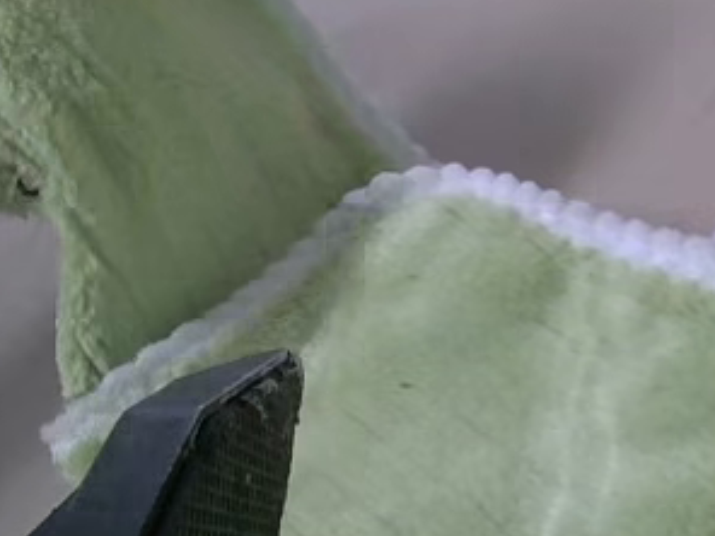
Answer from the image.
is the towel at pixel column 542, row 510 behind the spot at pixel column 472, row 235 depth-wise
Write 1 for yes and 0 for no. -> 0
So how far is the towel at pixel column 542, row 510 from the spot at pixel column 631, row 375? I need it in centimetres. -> A straight line from the towel at pixel column 542, row 510 to the spot at pixel column 631, row 375 would be 2.8 centimetres long.
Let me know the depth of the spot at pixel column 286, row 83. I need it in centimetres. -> Looking through the camera, the spot at pixel column 286, row 83 is about 24.1 centimetres away.
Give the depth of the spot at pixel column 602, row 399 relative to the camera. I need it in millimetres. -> The camera sees the spot at pixel column 602, row 399 at a depth of 158 millimetres.
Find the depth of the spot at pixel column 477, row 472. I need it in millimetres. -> The spot at pixel column 477, row 472 is at a depth of 164 millimetres.
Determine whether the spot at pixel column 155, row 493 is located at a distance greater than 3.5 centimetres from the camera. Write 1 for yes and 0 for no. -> 1
